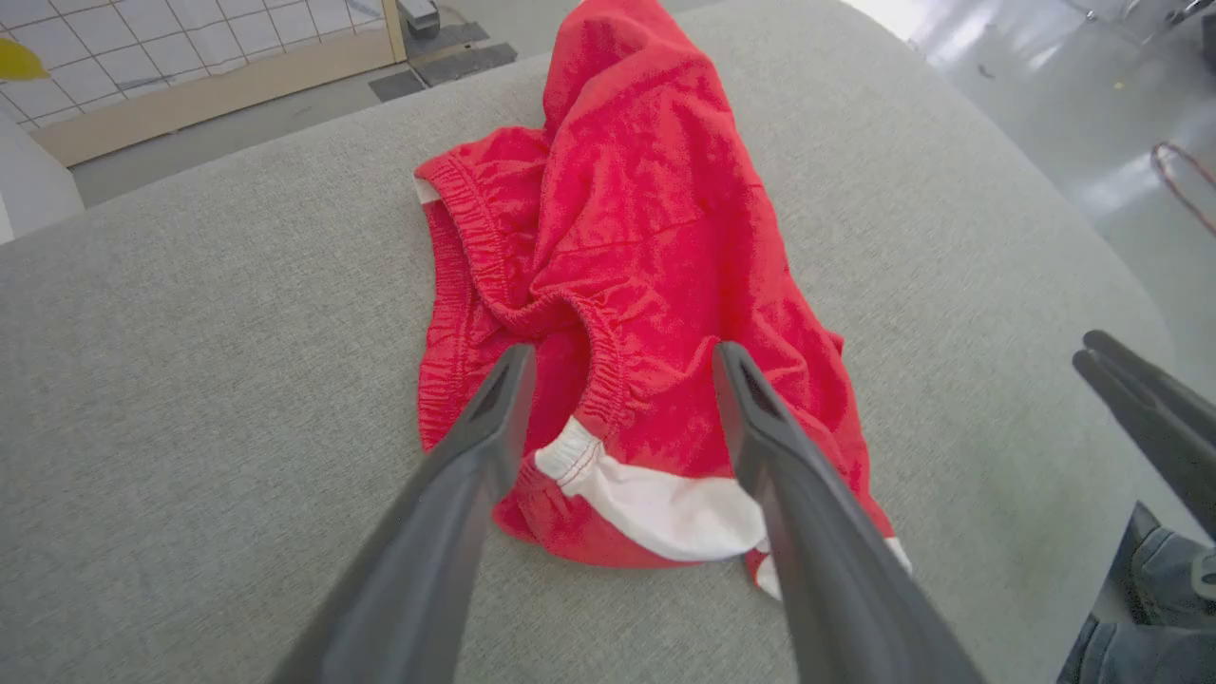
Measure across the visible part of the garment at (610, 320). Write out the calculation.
True size: about 18.4 cm
Opposite edges: (419, 384), (787, 263)
Apparent size = sqrt((787 - 419)^2 + (384 - 263)^2) = 387 px
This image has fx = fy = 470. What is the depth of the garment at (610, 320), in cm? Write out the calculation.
Distance = focal length * true size / apparent size = 470 * 18.4 / 387 = 22.3 cm
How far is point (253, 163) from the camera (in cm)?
24.2
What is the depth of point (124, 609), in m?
0.15
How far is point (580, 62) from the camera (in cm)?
26.3
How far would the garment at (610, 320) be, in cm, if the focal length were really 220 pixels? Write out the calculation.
Distance = focal length * true size / apparent size = 220 * 18.4 / 387 = 10.5 cm
